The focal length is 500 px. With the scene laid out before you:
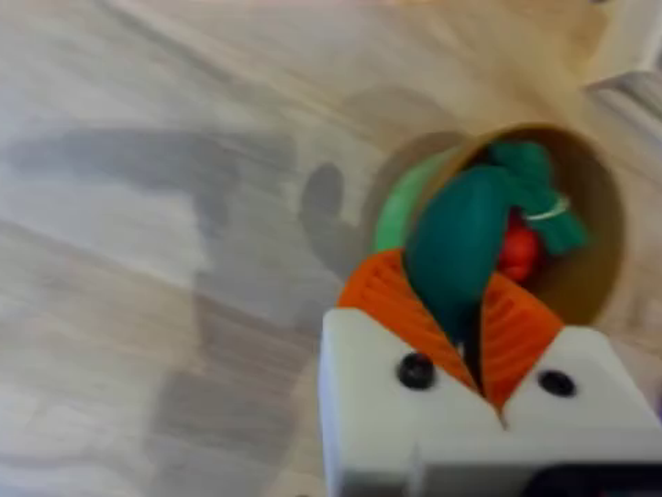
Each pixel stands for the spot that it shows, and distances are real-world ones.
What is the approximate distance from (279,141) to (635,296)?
1.118 ft

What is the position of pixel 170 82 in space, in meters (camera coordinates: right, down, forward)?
(-0.099, -0.102, 0.305)

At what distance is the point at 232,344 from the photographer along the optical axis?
0.330 metres

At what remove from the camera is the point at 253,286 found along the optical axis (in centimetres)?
33.2

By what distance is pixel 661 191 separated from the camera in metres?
0.450

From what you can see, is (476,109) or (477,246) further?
(476,109)

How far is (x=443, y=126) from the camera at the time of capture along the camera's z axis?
37.2 cm

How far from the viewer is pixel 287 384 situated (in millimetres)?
345

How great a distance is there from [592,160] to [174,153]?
249 millimetres

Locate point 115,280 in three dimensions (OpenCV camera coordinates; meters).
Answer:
(-0.132, 0.020, 0.302)

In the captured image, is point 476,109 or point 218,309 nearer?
point 218,309

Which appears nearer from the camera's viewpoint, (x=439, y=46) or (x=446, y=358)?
(x=446, y=358)

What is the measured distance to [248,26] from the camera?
1.046ft

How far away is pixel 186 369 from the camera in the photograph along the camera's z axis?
1.050 ft

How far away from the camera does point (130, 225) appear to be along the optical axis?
0.994 ft

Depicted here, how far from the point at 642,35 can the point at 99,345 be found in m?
0.430

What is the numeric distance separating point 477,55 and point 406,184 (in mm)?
131
